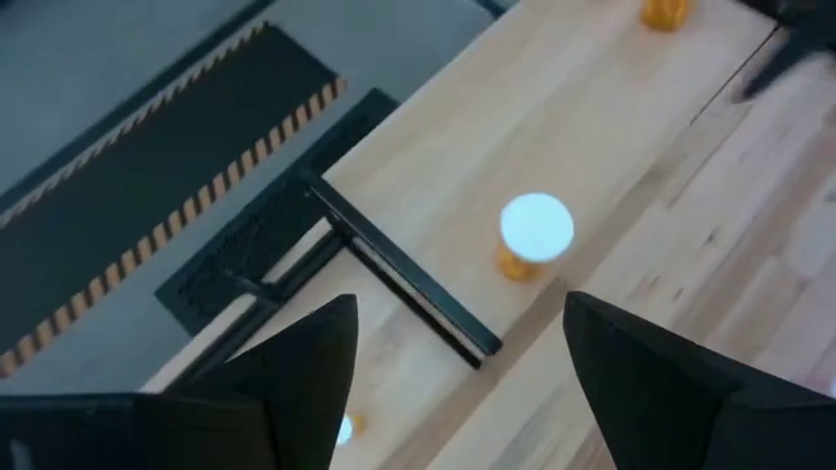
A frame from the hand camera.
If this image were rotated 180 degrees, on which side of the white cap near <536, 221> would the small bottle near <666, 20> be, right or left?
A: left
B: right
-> A
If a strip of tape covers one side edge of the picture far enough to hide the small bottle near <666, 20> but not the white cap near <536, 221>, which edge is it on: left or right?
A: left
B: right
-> B
